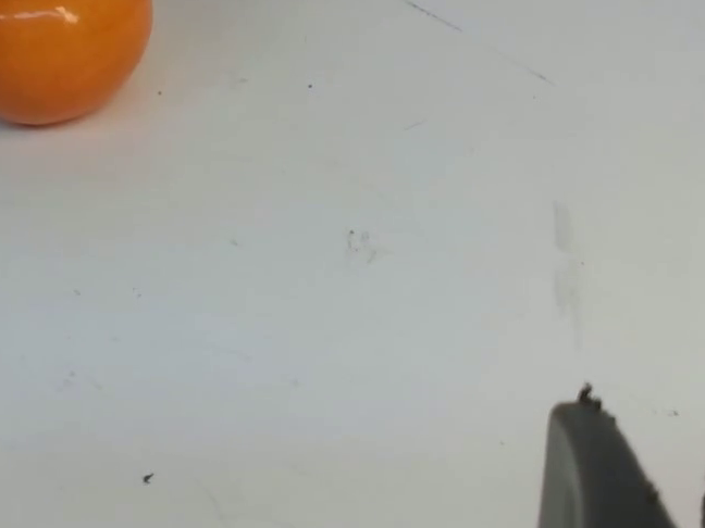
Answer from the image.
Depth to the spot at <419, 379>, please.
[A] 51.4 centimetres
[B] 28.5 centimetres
[B] 28.5 centimetres
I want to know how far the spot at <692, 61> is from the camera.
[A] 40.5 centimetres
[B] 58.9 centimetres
[A] 40.5 centimetres
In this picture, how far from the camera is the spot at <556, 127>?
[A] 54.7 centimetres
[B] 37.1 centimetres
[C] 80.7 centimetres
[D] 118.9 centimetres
[B] 37.1 centimetres
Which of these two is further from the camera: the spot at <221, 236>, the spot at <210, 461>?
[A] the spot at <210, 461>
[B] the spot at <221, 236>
[B] the spot at <221, 236>
